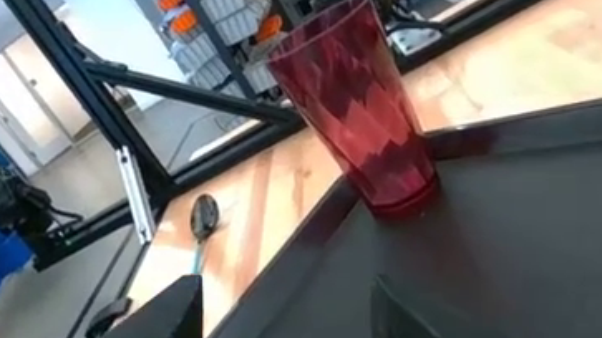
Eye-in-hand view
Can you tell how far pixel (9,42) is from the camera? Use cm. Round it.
about 463 cm
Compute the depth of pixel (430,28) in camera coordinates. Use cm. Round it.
about 73 cm
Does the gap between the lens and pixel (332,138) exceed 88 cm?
nope
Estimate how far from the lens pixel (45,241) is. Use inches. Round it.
about 33 in
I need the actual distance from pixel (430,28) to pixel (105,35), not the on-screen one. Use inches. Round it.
about 188 in
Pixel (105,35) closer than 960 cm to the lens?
yep
